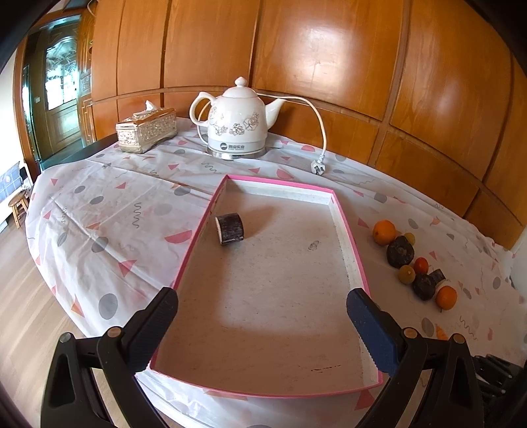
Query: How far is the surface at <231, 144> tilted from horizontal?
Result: 86 degrees
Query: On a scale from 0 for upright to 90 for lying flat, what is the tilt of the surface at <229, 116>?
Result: 20 degrees
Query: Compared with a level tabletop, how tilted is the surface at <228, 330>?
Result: 1 degree
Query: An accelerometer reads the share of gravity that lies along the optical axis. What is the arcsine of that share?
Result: 38 degrees
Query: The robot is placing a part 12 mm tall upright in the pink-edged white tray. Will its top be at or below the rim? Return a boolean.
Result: true
